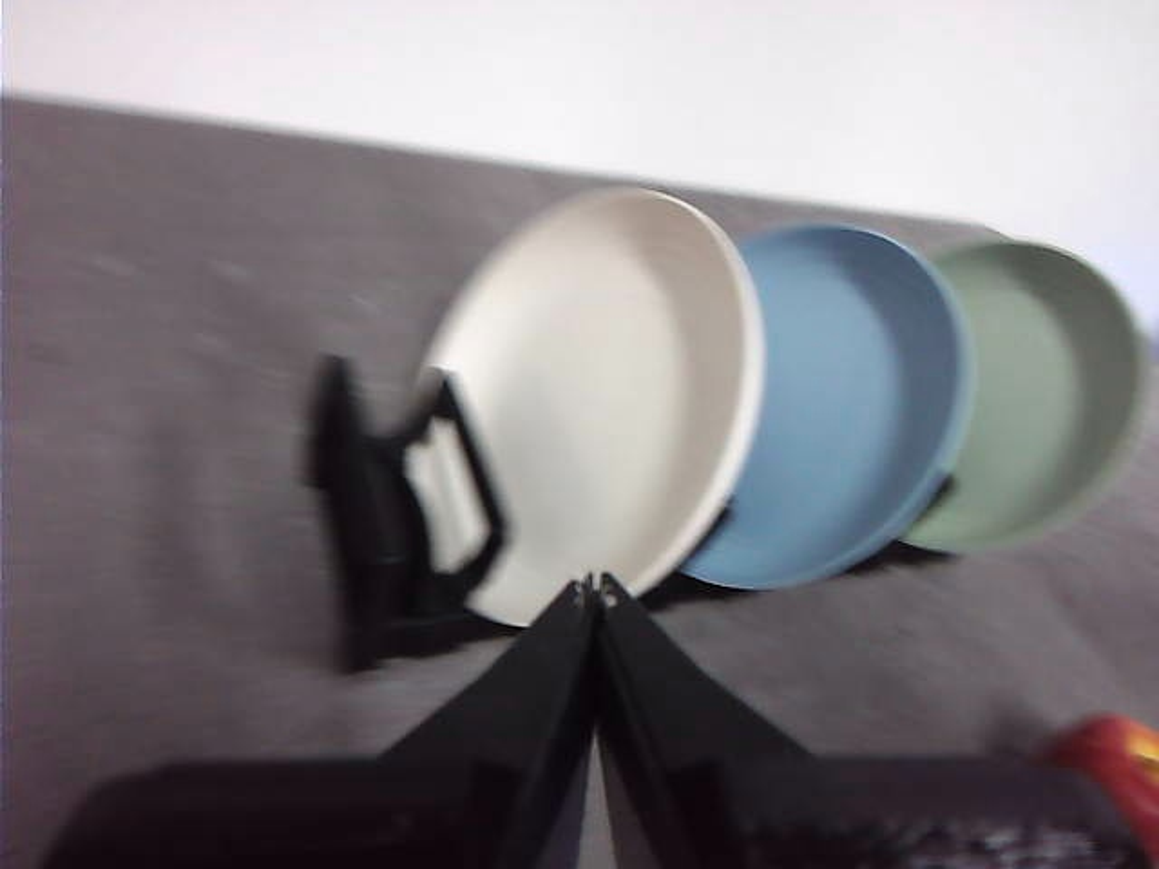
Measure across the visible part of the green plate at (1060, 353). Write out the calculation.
True size: about 17.6 cm
Edges: (1016, 542), (1048, 249)
Apparent size = sqrt((1048 - 1016)^2 + (542 - 249)^2) = 295 px
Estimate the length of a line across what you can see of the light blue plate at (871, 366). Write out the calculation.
True size: about 18.0 cm
Edges: (809, 580), (872, 233)
Apparent size = sqrt((872 - 809)^2 + (580 - 233)^2) = 353 px
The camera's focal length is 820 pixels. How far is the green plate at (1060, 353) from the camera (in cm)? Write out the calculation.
Depth = focal length * true size / apparent size = 820 * 17.6 / 295 = 48.9 cm
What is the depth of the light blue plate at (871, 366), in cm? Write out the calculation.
Depth = focal length * true size / apparent size = 820 * 18.0 / 353 = 41.8 cm
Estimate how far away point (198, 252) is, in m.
0.529
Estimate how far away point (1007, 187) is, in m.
1.013
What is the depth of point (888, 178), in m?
0.943
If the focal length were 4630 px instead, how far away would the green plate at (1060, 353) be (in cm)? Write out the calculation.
Depth = focal length * true size / apparent size = 4630 * 17.6 / 295 = 276.2 cm
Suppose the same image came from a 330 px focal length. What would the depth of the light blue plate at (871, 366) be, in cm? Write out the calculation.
Depth = focal length * true size / apparent size = 330 * 18.0 / 353 = 16.8 cm
